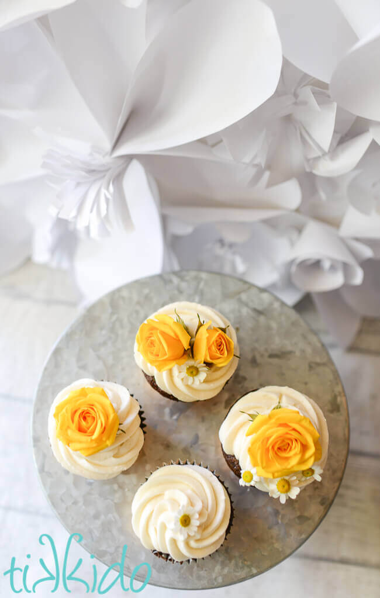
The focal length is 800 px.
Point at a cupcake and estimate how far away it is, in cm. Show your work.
Location: (275, 441)
Endpoints: (247, 394), (304, 487)
Size in the image = sqrt((304 - 247)^2 + (487 - 394)^2) = 109 px
Real size ≈ 7.2 cm
Distance from the camera = focal length * real size / size in the image = 800 * 7.2 / 109 = 52.8 cm
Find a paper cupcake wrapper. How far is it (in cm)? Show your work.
Location: (230, 522)
Endpoints: (189, 563), (200, 462)
Size in the image = sqrt((200 - 189)^2 + (563 - 462)^2) = 102 px
Real size ≈ 7.0 cm
Distance from the camera = focal length * real size / size in the image = 800 * 7.0 / 102 = 54.9 cm
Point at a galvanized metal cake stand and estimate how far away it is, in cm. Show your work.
Location: (190, 426)
Endpoints: (183, 273), (200, 587)
Size in the image = sqrt((200 - 183)^2 + (587 - 273)^2) = 314 px
Real size ≈ 23.5 cm
Distance from the camera = focal length * real size / size in the image = 800 * 23.5 / 314 = 59.9 cm
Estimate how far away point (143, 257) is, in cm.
71.1
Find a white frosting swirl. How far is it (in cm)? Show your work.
Location: (264, 407)
Endpoints: (219, 434), (322, 414)
Size in the image = sqrt((322 - 219)^2 + (434 - 414)^2) = 105 px
Real size ≈ 7.4 cm
Distance from the camera = focal length * real size / size in the image = 800 * 7.4 / 105 = 56.4 cm
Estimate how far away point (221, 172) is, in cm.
65.5
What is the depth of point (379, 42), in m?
0.501
